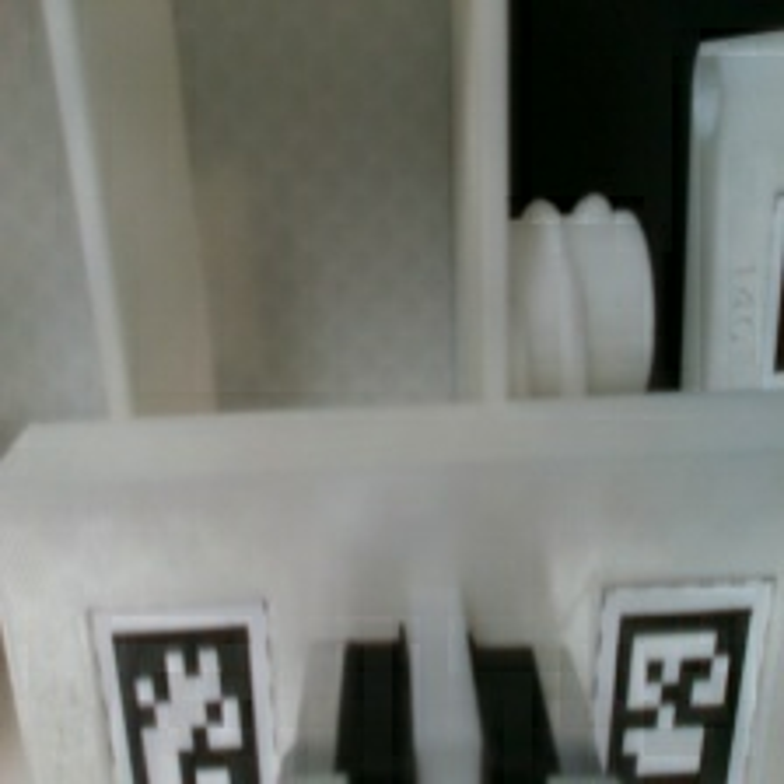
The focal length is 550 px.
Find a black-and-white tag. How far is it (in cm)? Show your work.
Location: (190, 694)
Edges: (106, 701), (267, 694)
Span in pixels = √((267 − 106)² + (701 − 694)²) = 161 px
True span ≈ 2.1 cm
Depth = focal length × true span / span in pixels = 550 × 2.1 / 161 = 7.2 cm
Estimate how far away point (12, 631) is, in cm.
7.2
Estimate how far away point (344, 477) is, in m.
0.07
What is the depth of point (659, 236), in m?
0.13
